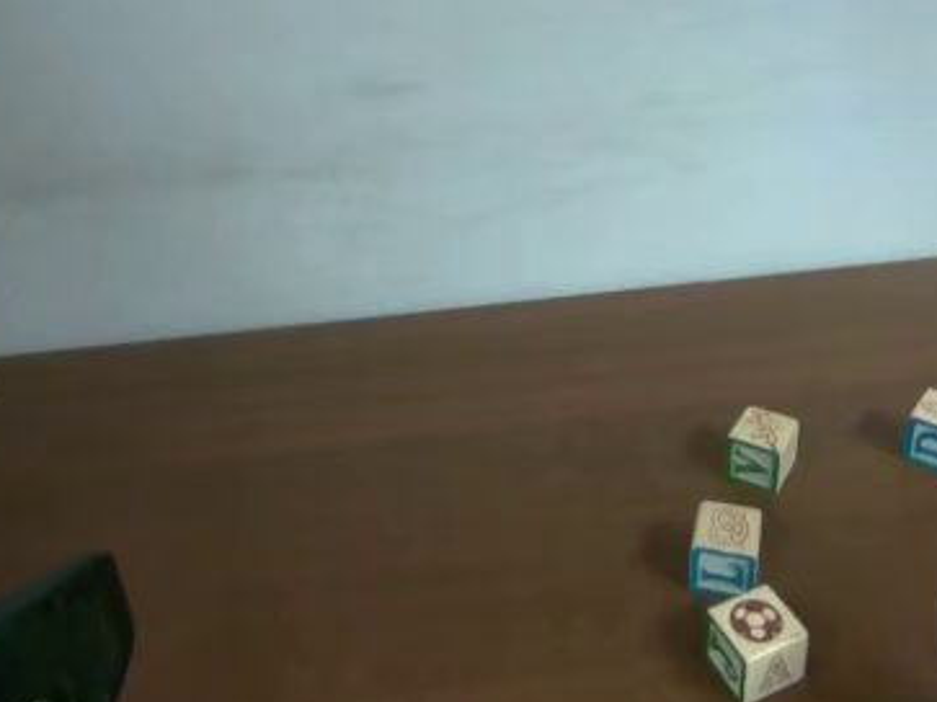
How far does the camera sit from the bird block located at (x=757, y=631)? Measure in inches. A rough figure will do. About 13 inches.
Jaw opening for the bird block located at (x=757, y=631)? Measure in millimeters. 41 millimeters, roughly.
